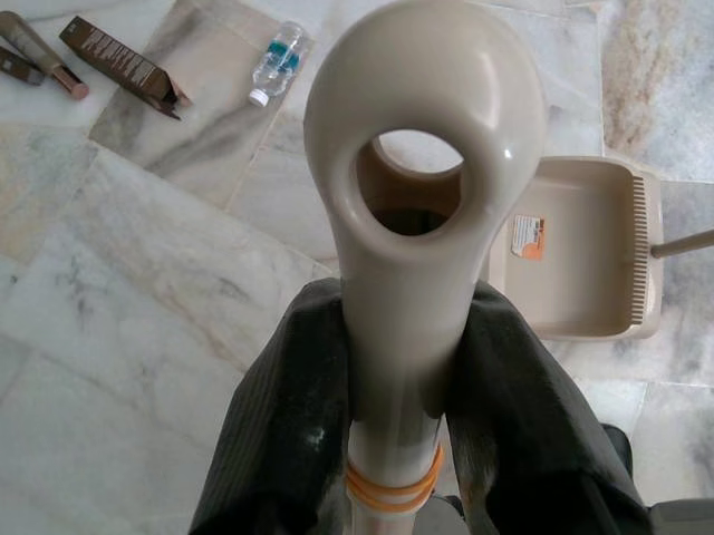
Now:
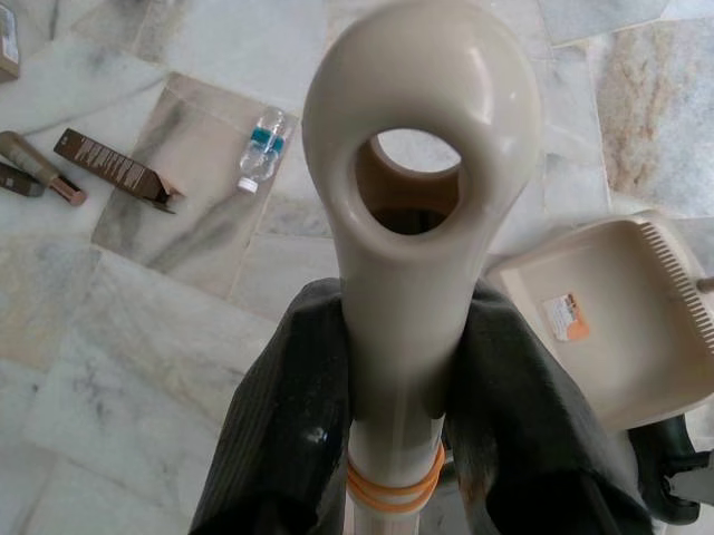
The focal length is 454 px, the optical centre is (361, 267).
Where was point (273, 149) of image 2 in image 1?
[287, 66]
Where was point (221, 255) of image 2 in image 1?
[223, 166]
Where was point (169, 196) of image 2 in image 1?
[177, 98]
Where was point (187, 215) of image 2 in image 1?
[192, 123]
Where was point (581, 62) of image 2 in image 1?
[591, 24]
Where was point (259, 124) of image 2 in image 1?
[276, 38]
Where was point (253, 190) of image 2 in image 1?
[264, 103]
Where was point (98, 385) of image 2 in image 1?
[82, 282]
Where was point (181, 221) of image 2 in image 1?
[185, 127]
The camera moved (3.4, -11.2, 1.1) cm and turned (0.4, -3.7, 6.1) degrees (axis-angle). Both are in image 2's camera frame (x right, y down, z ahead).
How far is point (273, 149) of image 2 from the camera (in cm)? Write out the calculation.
Same point in image 1: (287, 66)
Lens distortion: small
Corrected for the turn = (287, 66) rotated by (-0.4, 3.7, -6.1) degrees = (297, 79)
Disparity in y = 79 − 149 = -70 px
Pixels from centre = 79 − 267 = -188 px
Depth = (focal length × move down − pixels from centre × move ahead) / disparity = (454 × (-11.2) − (-188) × 1.1) / (-70) = (-5084.8 − (-206.8)) / (-70) = -4878 / (-70) = 69.7 cm
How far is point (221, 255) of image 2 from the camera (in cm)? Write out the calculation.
Same point in image 1: (223, 166)
Lens distortion: small
Corrected for the turn = (223, 166) rotated by (-0.4, 3.7, -6.1) degrees = (245, 184)
Disparity in y = 184 − 255 = -71 px
Pixels from centre = 184 − 267 = -83 px
Depth = (focal length × move down − pixels from centre × move ahead) / disparity = (454 × (-11.2) − (-83) × 1.1) / (-71) = (-5084.8 − (-91.3)) / (-71) = -4993.5 / (-71) = 70.3 cm
